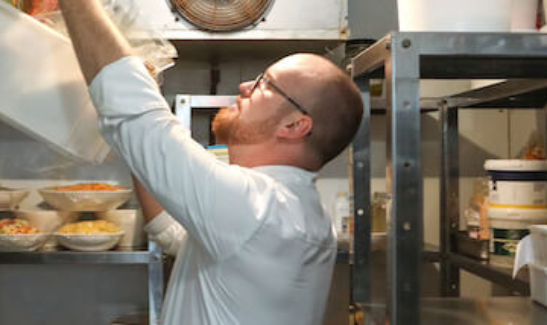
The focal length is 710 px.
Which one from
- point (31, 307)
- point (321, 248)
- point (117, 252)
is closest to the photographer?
point (321, 248)

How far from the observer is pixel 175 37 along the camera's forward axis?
2.55 meters

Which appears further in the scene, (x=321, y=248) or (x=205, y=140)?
(x=205, y=140)

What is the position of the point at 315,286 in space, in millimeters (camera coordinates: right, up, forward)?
(96, -295, 1711)

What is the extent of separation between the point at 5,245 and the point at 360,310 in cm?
141

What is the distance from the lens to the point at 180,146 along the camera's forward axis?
4.53ft

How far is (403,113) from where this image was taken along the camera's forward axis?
1.53 meters

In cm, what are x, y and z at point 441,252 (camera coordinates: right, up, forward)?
(70, -38, 312)

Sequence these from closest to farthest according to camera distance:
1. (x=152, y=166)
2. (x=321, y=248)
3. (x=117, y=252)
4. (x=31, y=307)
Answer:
1. (x=152, y=166)
2. (x=321, y=248)
3. (x=117, y=252)
4. (x=31, y=307)

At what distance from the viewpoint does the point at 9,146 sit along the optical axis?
10.3 ft

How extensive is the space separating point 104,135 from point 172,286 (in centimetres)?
51

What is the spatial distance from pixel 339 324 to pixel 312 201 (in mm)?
1768

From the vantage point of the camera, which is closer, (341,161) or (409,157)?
(409,157)

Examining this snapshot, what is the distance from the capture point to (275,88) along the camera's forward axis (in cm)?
171

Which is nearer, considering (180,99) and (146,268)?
(180,99)

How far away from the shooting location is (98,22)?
138cm

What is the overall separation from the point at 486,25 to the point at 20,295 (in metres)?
2.34

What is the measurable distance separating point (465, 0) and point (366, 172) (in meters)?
0.50

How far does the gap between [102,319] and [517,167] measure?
184 cm

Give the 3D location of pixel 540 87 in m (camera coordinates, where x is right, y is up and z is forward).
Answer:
(0.78, 0.22, 2.23)

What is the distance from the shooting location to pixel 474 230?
2902 millimetres

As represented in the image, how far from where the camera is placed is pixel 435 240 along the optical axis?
347 cm

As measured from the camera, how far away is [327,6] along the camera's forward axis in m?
2.63
